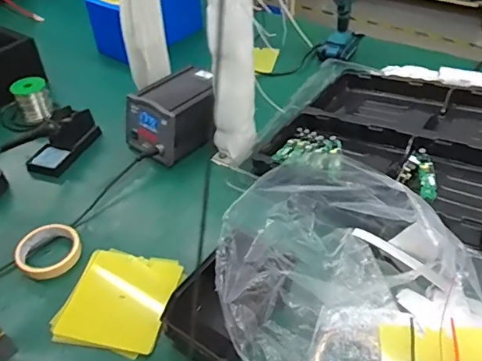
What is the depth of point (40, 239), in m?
0.699
